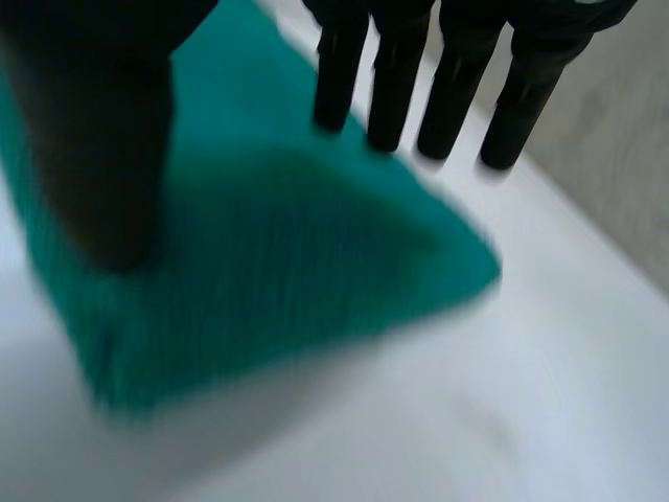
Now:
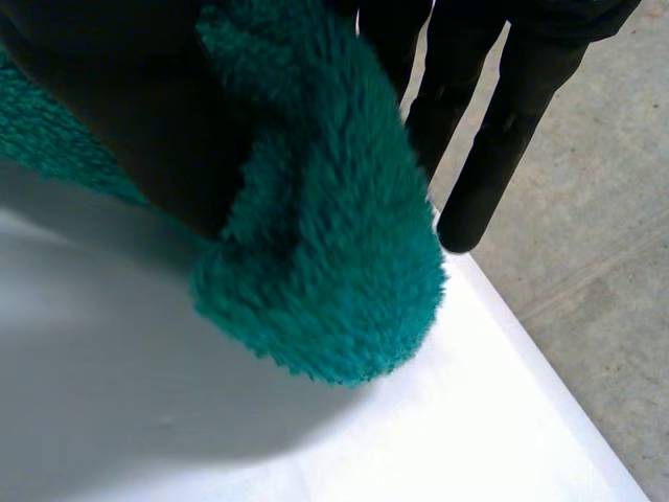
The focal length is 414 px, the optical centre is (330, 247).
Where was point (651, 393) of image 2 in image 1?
[644, 187]
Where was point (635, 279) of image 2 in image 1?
[626, 82]
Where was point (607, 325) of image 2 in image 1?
[602, 135]
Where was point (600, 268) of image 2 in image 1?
[592, 80]
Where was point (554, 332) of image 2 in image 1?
[553, 153]
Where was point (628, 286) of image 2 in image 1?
[620, 90]
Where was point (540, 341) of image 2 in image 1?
[541, 165]
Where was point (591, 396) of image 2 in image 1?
[590, 204]
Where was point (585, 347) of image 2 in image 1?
[583, 160]
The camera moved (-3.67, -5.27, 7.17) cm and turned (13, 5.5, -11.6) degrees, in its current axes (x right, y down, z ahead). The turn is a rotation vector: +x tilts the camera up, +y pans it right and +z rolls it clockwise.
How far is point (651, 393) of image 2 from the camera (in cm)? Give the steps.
Match in image 1: (644, 187)
Lens distortion: small
With the camera's turn undone = (644, 187) rotated by (-13, -5.5, 11.6) degrees = (584, 339)
Disparity in x = 584 - 651 = -67 px
Pixels from centre = 584 - 330 = 254 px
Depth = (focal length × move right - pixels from centre × move ahead) / disparity = (414 × (-3.67) - 254 × 7.17) / (-67) = (-1519.38 - 1821.18) / (-67) = -3340.56 / (-67) = 49.9 cm
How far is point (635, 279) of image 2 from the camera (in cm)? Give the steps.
Match in image 1: (626, 82)
Lens distortion: small
With the camera's turn undone = (626, 82) rotated by (-13, -5.5, 11.6) degrees = (573, 241)
Disparity in x = 573 - 635 = -62 px
Pixels from centre = 573 - 330 = 243 px
Depth = (focal length × move right - pixels from centre × move ahead) / disparity = (414 × (-3.67) - 243 × 7.17) / (-62) = (-1519.38 - 1742.31) / (-62) = -3261.69 / (-62) = 52.6 cm
